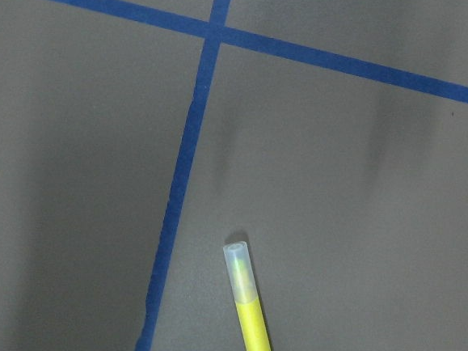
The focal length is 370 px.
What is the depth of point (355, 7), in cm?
23.2
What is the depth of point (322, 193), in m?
0.243
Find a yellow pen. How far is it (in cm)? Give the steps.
Location: (235, 251)
Endpoints: (234, 300), (258, 295)
Size in pixels = sqrt((258 - 234)**2 + (300 - 295)**2) = 25 px
Physical size ~ 1.5 cm
Distance = focal length * physical size / size in pixels = 370 * 1.5 / 25 = 22.2 cm
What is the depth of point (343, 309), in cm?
25.2
